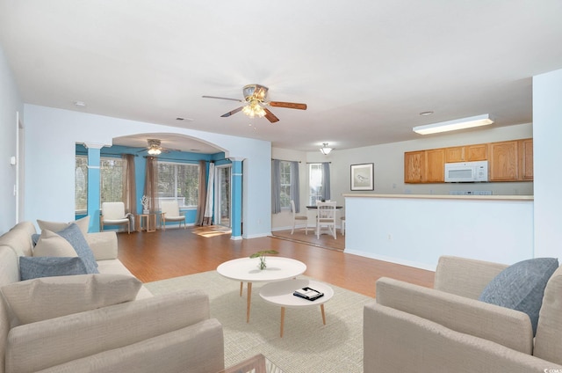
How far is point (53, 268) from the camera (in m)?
1.408
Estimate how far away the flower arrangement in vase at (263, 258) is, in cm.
270.3
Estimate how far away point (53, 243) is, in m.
1.696
